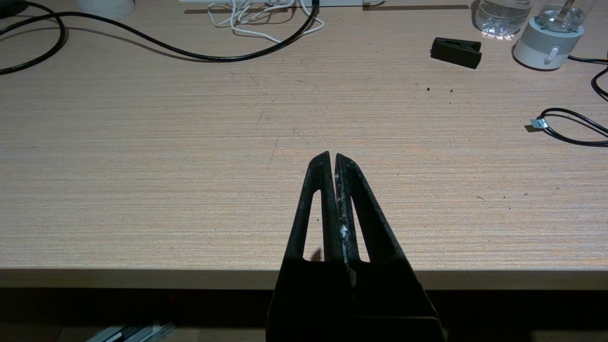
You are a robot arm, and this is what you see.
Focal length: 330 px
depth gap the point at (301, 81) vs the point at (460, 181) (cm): 10.0
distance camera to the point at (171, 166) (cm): 30.8
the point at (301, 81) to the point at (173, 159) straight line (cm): 17.8
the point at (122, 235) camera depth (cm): 26.3
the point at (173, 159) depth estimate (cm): 31.3
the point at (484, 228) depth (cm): 26.3
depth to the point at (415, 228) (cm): 26.4
